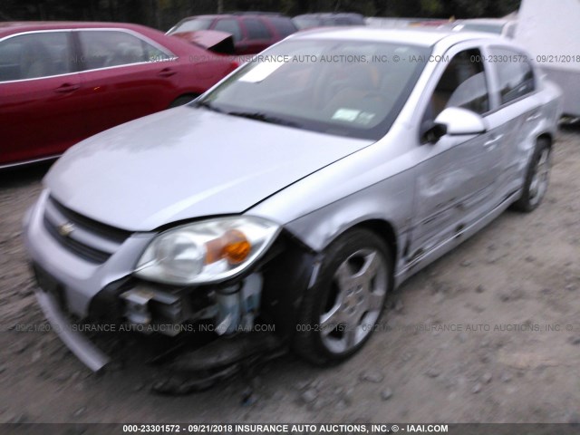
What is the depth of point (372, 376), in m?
2.758
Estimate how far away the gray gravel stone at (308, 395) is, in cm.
261.1
